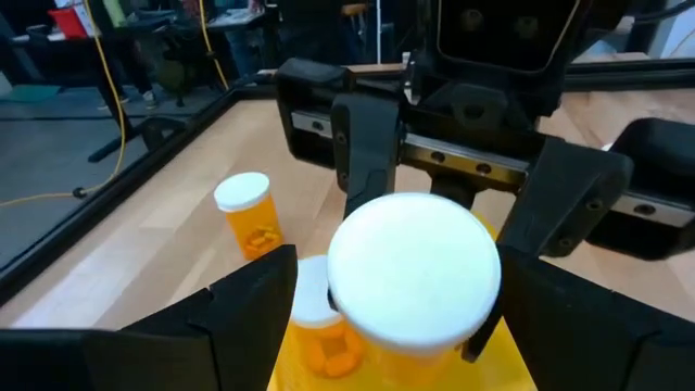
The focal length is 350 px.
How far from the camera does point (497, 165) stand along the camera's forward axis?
14.5 centimetres

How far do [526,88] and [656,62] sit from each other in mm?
593

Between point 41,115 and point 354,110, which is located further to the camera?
point 41,115

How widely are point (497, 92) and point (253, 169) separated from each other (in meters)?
0.346

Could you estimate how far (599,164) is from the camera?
0.370 ft

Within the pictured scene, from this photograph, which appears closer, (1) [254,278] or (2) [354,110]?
(1) [254,278]

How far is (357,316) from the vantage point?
80 mm

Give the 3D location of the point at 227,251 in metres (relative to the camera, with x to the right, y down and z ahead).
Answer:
(-0.111, 0.046, 0.315)

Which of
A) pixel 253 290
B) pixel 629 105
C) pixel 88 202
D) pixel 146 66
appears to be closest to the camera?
pixel 253 290

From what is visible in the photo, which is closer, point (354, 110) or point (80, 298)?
point (354, 110)

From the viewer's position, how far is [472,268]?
0.274 ft

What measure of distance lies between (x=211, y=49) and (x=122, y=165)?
125.4 cm

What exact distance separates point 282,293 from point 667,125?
0.444 ft

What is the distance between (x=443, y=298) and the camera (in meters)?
0.080

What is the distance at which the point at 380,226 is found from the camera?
0.301 ft

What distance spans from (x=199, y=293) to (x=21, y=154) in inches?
152.62

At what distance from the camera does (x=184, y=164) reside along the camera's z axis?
0.460 meters

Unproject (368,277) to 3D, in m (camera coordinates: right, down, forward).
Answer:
(0.004, 0.019, 0.085)

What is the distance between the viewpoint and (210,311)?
0.066m

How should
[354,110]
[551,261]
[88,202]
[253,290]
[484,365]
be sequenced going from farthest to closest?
[88,202] → [551,261] → [484,365] → [354,110] → [253,290]

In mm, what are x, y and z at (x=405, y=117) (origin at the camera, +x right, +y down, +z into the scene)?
(24, -36, 153)

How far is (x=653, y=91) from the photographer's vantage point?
1.625 ft

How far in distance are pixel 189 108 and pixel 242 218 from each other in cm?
335.5
